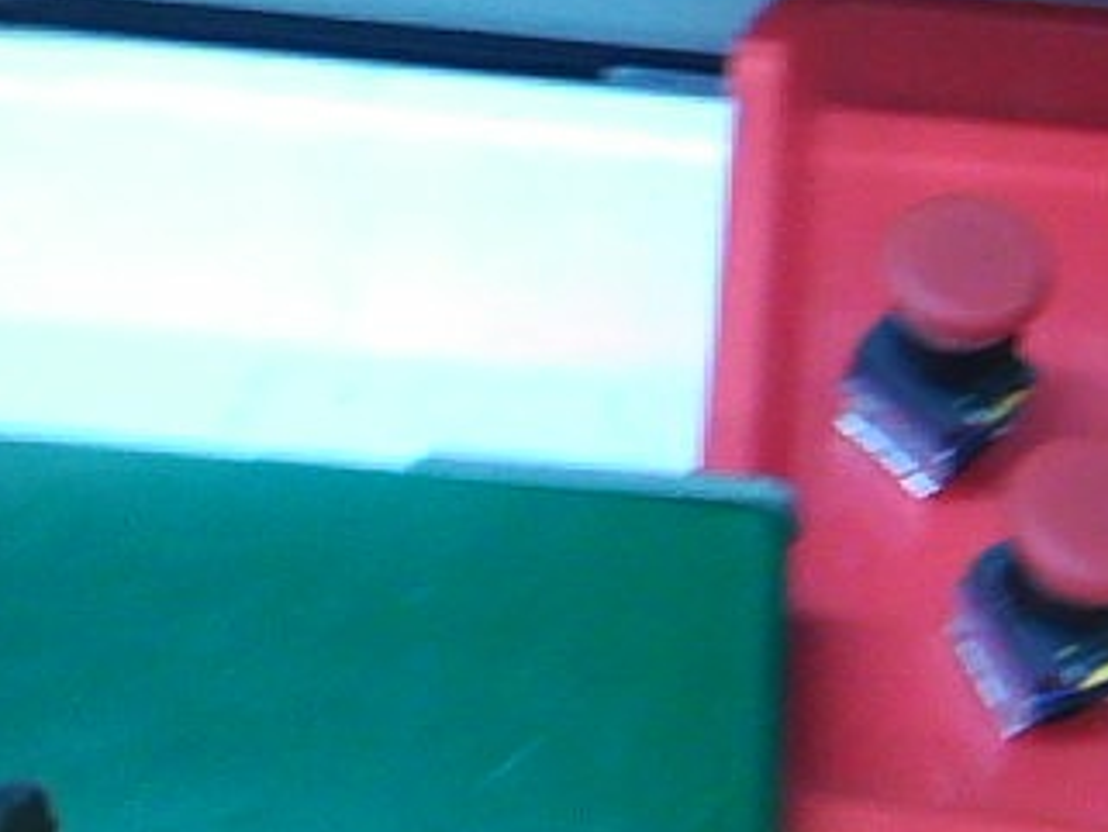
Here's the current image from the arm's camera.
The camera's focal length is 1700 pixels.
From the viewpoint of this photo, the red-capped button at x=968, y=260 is 37.4 centimetres away.
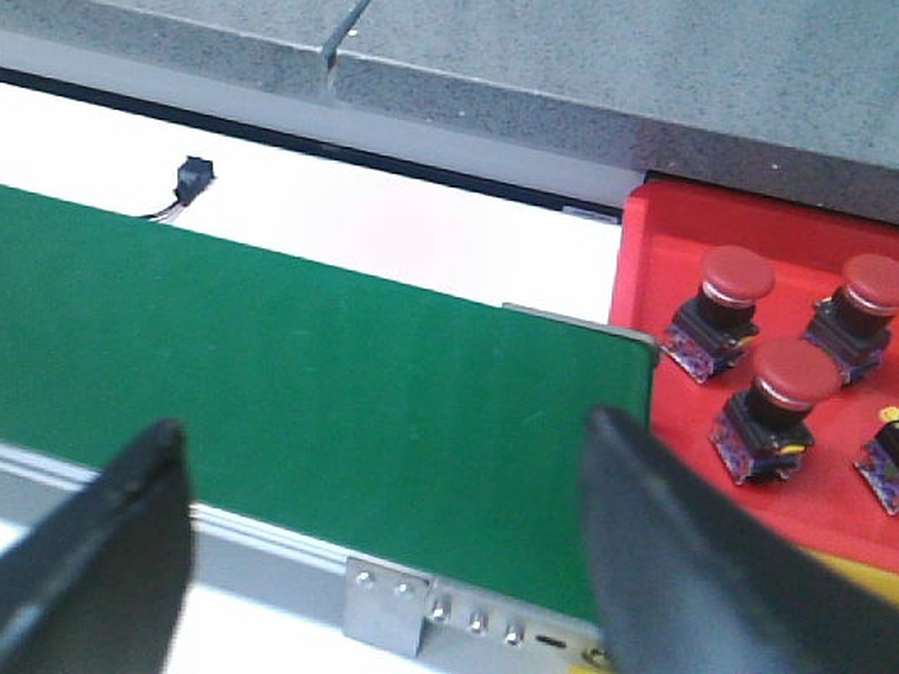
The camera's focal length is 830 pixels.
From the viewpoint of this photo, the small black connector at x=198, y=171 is 59.4 centimetres away.
